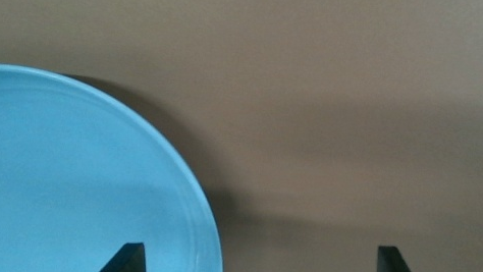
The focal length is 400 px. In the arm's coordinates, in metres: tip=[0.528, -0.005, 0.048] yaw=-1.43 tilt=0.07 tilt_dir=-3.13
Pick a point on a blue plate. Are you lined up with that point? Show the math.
Blue plate: at (69, 176)
Where the gripper would land: (271, 203)
Gap right in the image: about -0.108 m
Gap up in the image: about 0.017 m
Image right, in the arm's axes = (cos(yaw), sin(yaw)) = (cos(-1.43), sin(-1.43)) = (0.140, -0.990)
Image up, in the arm's axes = (-sin(yaw), cos(yaw)) = (0.990, 0.140)
Move = gap right * image right + gap up * image up = -0.108 * (0.140, -0.990) + 0.017 * (0.990, 0.140) = (0.002, 0.109) m
New position = tip + move = (0.528, -0.005) + (0.002, 0.109) = (0.530, 0.104) m
Length of the move = sqrt(0.002^2 + 0.109^2) = 0.109 m
Lined up (within 0.02 m)? 0.109 >= 0.02, so no
